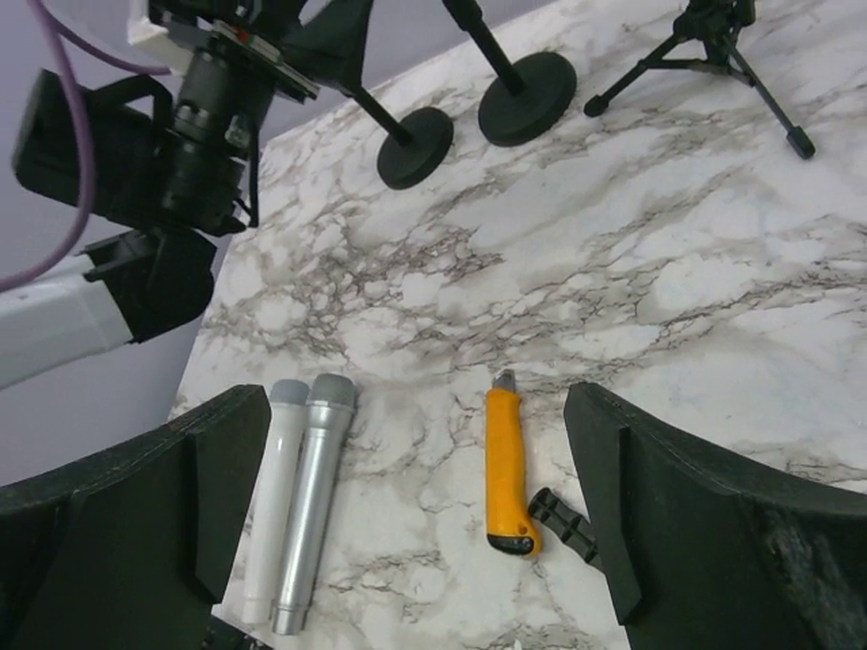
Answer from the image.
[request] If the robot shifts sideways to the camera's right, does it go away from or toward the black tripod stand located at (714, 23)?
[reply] Toward.
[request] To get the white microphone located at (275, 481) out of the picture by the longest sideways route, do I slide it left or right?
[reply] Right.
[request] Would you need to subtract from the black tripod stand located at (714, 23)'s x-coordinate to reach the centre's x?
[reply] Yes.
